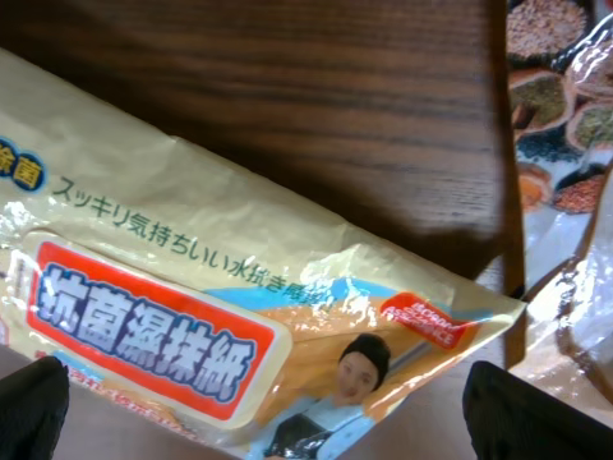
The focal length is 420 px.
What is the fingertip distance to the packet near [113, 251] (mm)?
68
